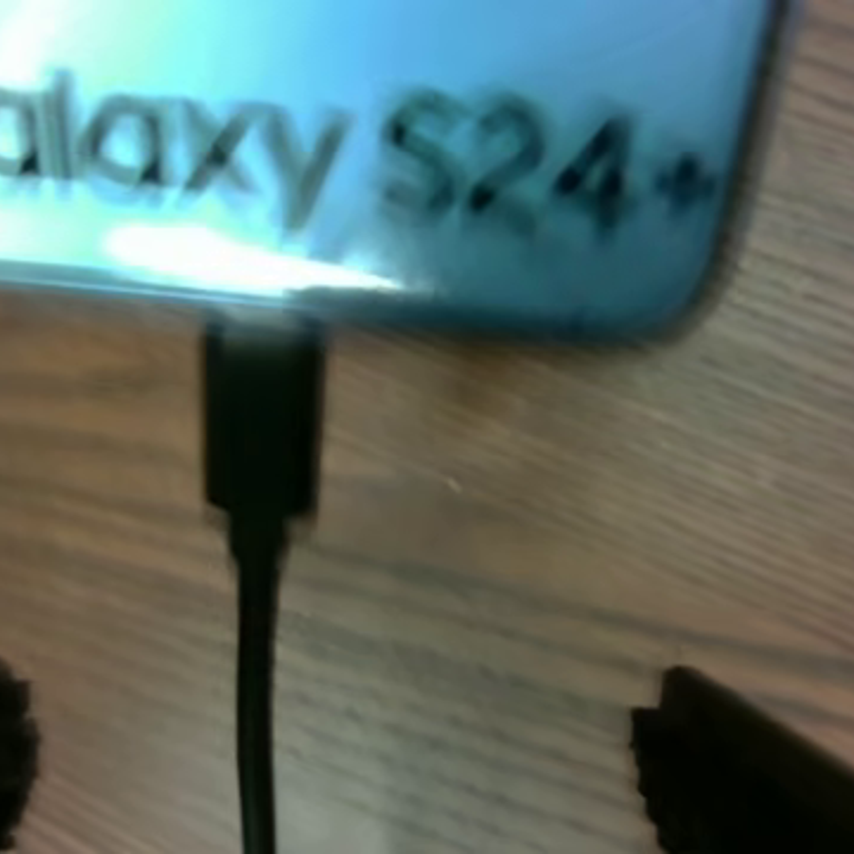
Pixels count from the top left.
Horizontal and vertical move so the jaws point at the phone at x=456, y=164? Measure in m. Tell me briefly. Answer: Move the gripper 0.008 meters right and 0.065 meters up.
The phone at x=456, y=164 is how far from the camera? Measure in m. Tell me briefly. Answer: Its depth is about 0.054 meters.
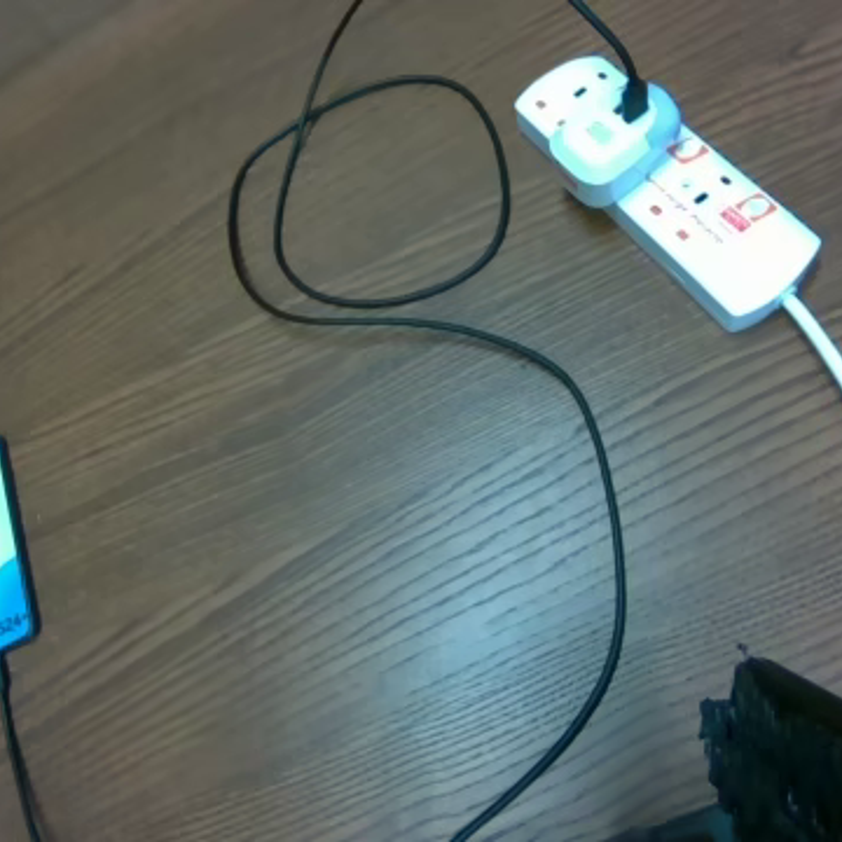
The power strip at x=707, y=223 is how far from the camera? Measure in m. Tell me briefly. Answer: Its depth is about 0.423 meters.
